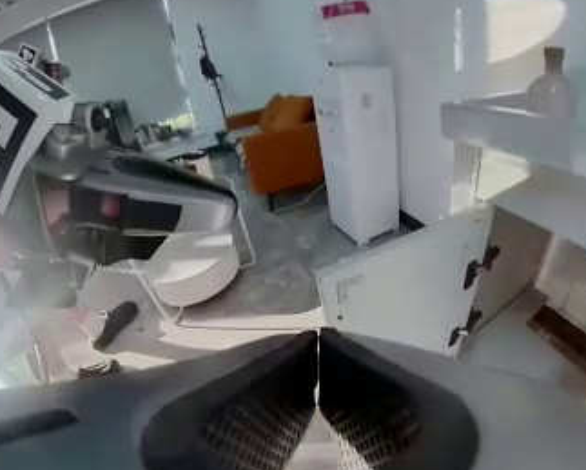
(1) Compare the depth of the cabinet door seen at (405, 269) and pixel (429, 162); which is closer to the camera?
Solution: the cabinet door seen at (405, 269)
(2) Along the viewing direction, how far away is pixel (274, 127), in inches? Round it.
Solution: 84 in
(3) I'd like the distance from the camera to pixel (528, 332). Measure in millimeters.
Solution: 579 mm
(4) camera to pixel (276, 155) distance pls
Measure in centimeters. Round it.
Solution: 172 cm
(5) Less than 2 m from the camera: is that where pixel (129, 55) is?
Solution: nope
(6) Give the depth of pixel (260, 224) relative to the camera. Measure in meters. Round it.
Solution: 1.82 m
